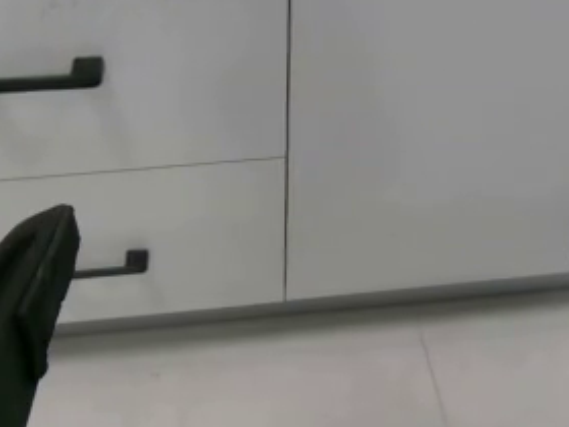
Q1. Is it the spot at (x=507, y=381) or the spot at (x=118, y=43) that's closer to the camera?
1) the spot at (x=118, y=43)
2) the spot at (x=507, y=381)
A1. 1

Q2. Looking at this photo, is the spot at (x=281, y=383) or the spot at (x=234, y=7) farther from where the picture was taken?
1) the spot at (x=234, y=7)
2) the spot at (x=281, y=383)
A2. 2

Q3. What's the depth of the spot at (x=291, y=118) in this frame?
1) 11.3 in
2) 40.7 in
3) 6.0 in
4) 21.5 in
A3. 4

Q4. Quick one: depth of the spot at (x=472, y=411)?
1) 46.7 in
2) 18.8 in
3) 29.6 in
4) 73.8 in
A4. 3

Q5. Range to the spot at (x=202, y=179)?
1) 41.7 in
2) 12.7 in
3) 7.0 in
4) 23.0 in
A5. 4

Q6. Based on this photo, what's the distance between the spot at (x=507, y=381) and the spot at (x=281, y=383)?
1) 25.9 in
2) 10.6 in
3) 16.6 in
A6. 2

